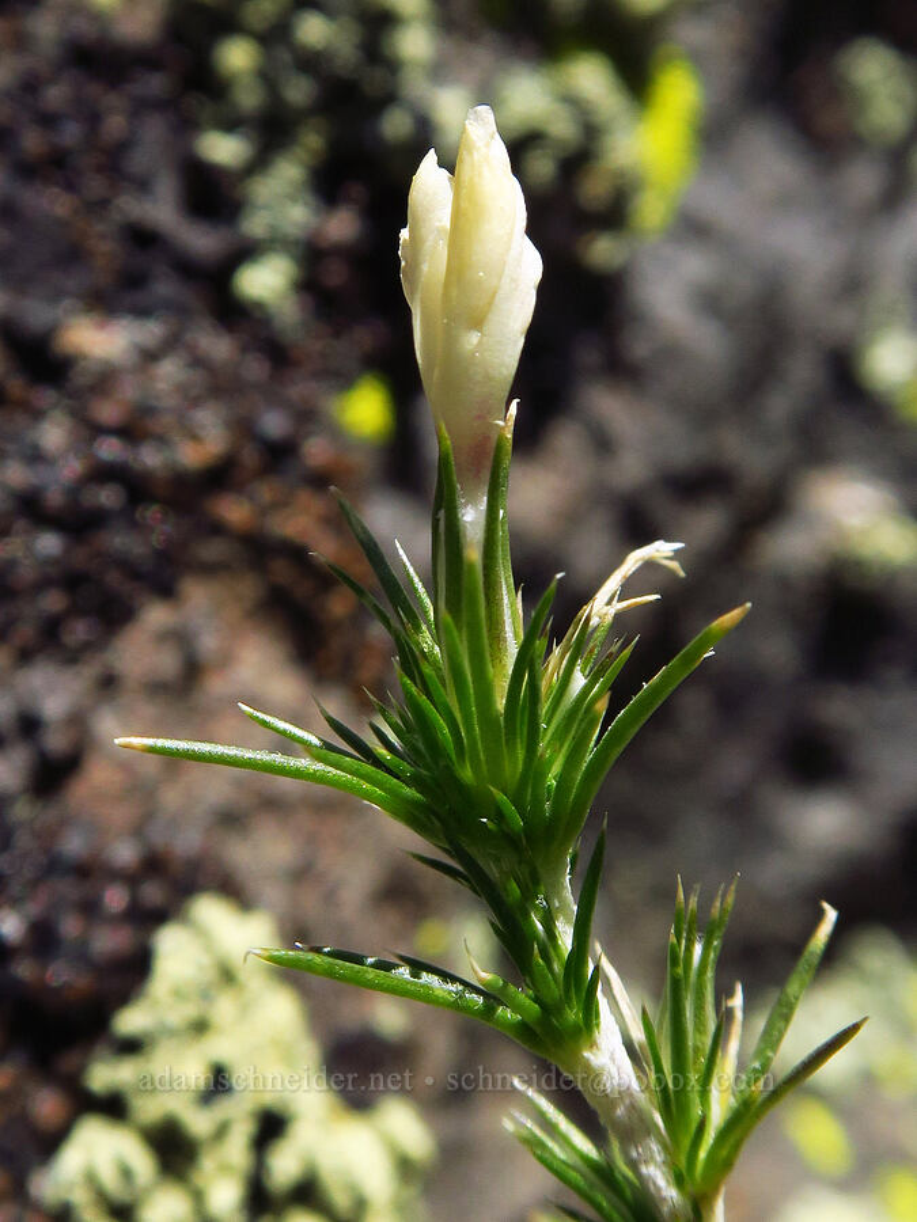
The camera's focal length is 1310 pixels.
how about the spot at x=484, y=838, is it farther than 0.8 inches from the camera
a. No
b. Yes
b

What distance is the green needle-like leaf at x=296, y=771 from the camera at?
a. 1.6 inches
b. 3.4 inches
a

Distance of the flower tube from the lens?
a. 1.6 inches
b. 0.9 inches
a

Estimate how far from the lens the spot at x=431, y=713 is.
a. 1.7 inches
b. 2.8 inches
a

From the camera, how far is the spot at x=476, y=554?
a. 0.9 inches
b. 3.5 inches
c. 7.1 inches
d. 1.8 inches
d

